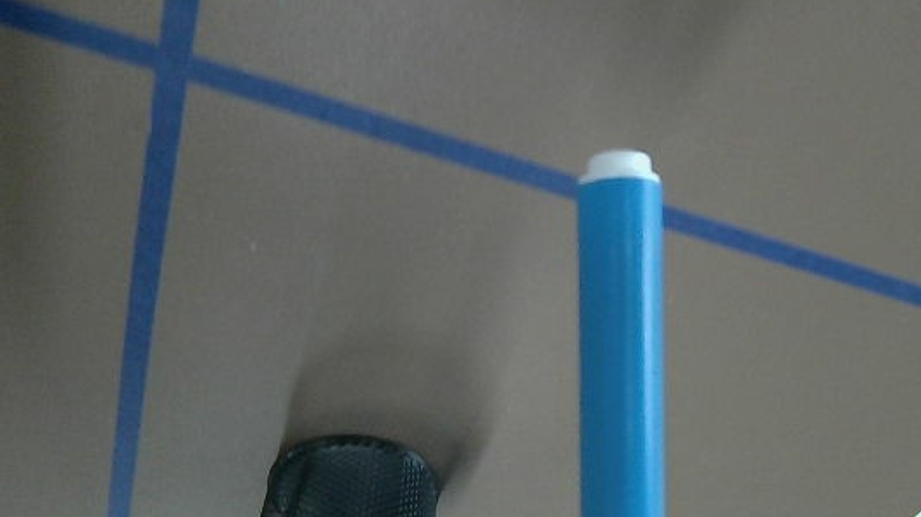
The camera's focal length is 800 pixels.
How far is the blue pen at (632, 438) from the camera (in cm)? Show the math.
Real size ≈ 1.4 cm
Edge pixels: (580, 439), (663, 438)
Apparent size = sqrt((663 - 580)^2 + (439 - 438)^2) = 83 px
Distance = focal length * real size / apparent size = 800 * 1.4 / 83 = 13.5 cm
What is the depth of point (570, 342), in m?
0.351
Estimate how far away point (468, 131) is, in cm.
28.4
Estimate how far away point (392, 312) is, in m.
0.334
